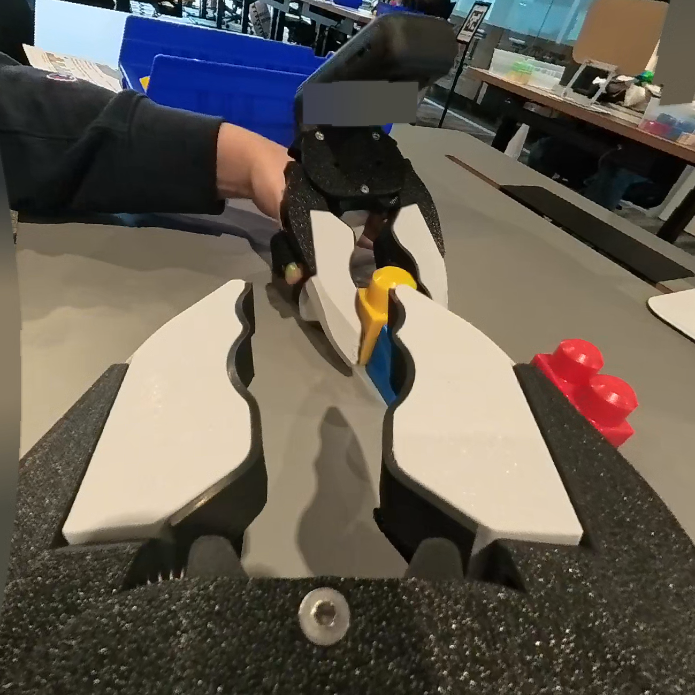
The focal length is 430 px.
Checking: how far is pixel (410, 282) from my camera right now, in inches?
9.7
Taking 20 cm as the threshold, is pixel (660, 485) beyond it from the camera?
Yes
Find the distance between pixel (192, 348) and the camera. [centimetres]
9.4
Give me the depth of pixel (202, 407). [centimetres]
8.0
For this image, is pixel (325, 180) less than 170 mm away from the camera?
No
